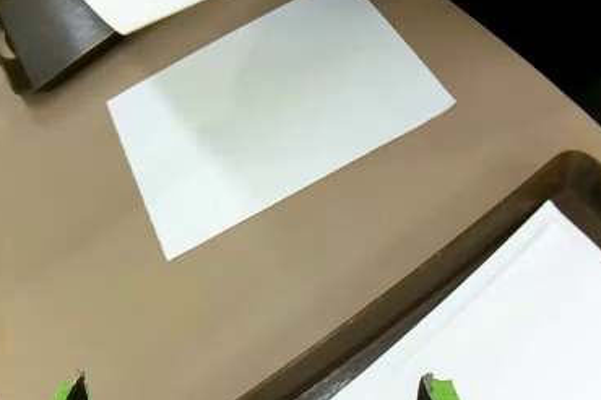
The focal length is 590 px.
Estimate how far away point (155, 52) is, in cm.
62.8
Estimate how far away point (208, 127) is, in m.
0.56
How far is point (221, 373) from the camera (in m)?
0.46
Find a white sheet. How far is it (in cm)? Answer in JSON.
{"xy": [311, 85], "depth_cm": 55.2}
